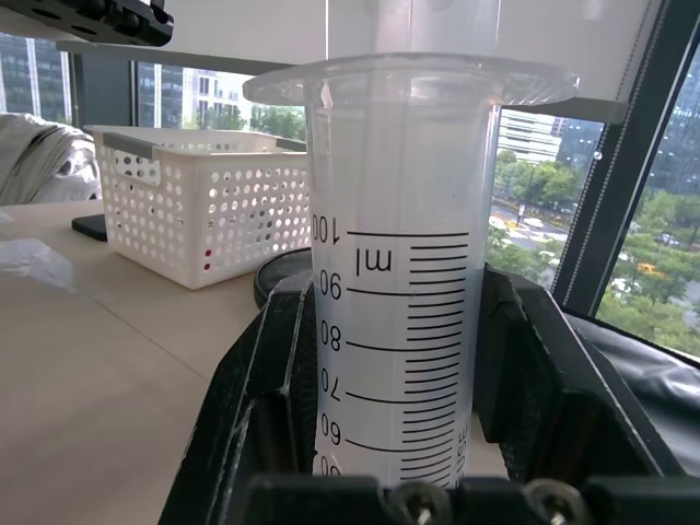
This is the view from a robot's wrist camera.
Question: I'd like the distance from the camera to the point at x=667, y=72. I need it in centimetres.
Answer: 43.3cm

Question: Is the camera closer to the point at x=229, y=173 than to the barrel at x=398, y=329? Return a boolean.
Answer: false

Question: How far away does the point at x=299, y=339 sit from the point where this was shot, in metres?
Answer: 0.072m

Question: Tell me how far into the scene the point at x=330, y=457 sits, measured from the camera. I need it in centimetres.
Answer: 9.1cm

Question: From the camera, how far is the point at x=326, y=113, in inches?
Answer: 2.9in

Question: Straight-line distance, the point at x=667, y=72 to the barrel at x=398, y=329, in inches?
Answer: 20.5in

